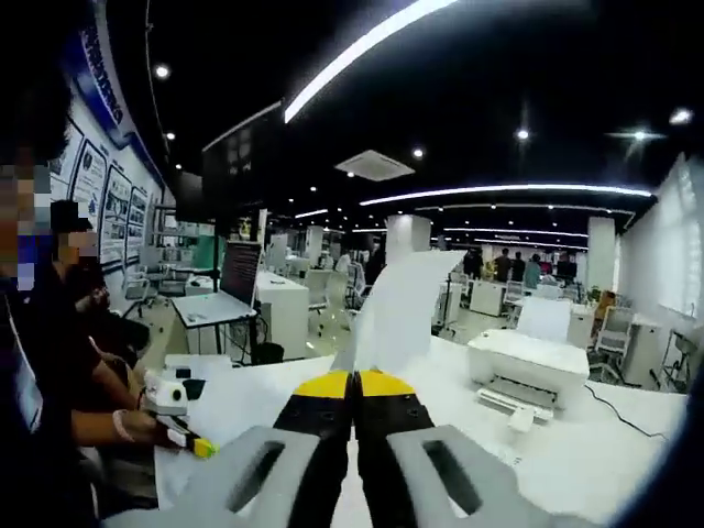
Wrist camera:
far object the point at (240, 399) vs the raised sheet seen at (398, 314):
point at (240, 399)
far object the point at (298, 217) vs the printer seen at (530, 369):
point at (298, 217)
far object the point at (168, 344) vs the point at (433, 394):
point at (168, 344)
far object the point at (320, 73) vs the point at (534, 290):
point at (534, 290)
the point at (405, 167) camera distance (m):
3.08
